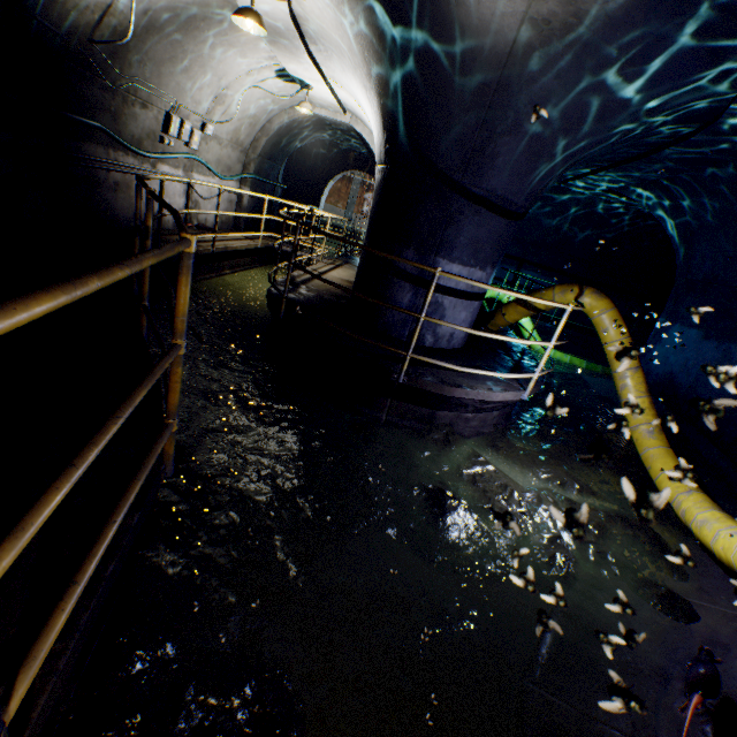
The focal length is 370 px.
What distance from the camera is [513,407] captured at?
19.0 feet

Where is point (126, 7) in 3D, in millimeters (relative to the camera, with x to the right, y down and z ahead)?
(-3235, -4818, 4918)

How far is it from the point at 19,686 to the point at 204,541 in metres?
1.99

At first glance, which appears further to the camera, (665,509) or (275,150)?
(275,150)

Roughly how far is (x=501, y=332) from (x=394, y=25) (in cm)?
598

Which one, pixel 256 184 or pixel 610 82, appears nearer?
pixel 610 82

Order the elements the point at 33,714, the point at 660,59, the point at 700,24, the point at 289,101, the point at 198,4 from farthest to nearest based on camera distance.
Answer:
the point at 289,101 → the point at 198,4 → the point at 660,59 → the point at 700,24 → the point at 33,714

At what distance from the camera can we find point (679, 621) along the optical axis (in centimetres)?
310

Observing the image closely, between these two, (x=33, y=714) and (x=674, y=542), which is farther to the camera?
(x=674, y=542)

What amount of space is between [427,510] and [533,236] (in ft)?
38.5

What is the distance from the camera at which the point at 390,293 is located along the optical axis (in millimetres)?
5473

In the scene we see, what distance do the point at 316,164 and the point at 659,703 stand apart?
1881 cm

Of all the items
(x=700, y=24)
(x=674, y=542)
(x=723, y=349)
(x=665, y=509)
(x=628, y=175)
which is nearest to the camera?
(x=700, y=24)

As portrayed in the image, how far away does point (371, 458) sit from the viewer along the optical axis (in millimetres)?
4145

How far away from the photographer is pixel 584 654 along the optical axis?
8.74 feet

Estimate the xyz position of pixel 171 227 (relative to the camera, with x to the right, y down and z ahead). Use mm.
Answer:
(-4589, -3278, 8562)

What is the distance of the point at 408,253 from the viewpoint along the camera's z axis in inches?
205

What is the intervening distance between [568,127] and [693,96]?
4.45ft

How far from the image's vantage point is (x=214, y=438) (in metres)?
3.89

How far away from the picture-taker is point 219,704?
1839 millimetres

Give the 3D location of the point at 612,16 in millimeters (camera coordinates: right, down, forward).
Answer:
(2108, -3045, 3189)

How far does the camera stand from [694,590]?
3.50 m

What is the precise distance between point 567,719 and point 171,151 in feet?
33.5
